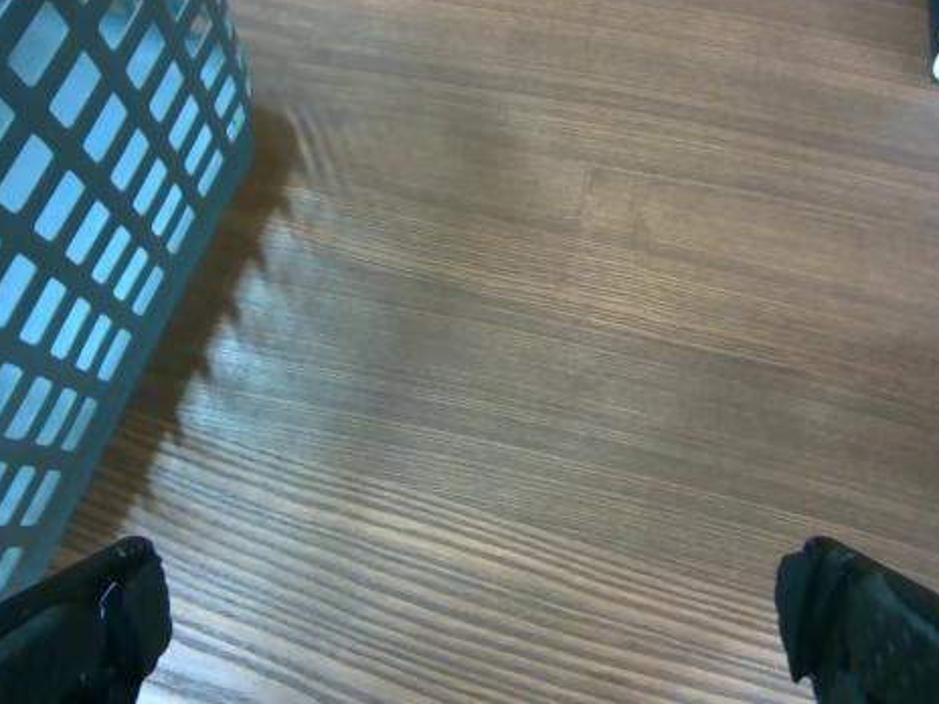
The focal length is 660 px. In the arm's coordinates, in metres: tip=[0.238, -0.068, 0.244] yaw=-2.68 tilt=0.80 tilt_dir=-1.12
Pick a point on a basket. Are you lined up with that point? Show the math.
Basket: pixel (43, 94)
Going straight down, the gripper lands at: (474, 575)
Offset right in the picture ≈ -0.147 m
Offset up in the picture ≈ 0.150 m
Picture right, in the arm's axes = (cos(yaw), sin(yaw)) = (cos(-2.68), sin(-2.68)) = (-0.895, -0.445)
Picture up, in the arm's axes = (-sin(yaw), cos(yaw)) = (0.445, -0.895)
Move = offset right × picture right + offset up × picture up = -0.147 × (-0.895, -0.445) + 0.150 × (0.445, -0.895) = (0.198, -0.069) m
Target = tip + move = (0.238, -0.068) + (0.198, -0.069) = (0.436, -0.137) m
Distance to move = √(0.198² + (-0.069)²) = 0.210 m
Lined up (within 0.02 m)? 0.210 ≥ 0.02, so no
